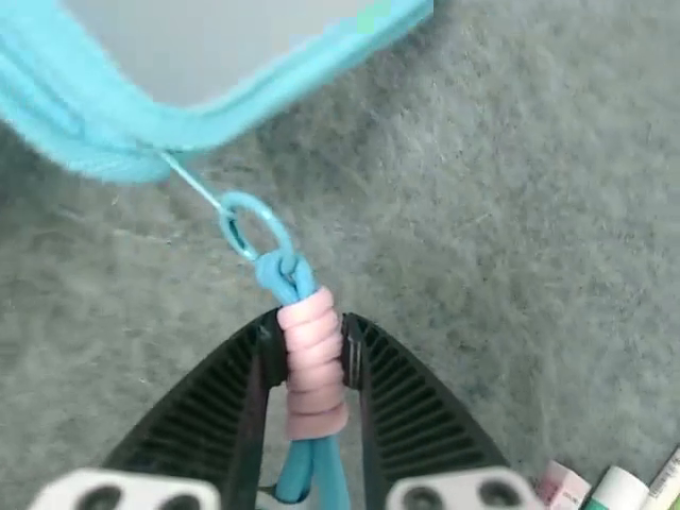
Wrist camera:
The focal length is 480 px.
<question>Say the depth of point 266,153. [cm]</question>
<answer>About 22.5 cm</answer>
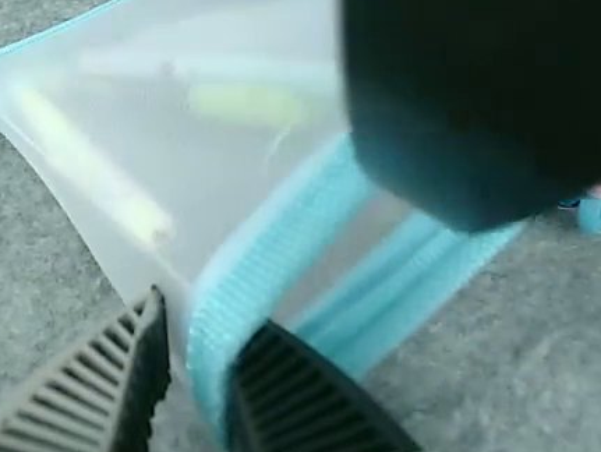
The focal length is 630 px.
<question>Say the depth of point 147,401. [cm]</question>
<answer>About 10.5 cm</answer>
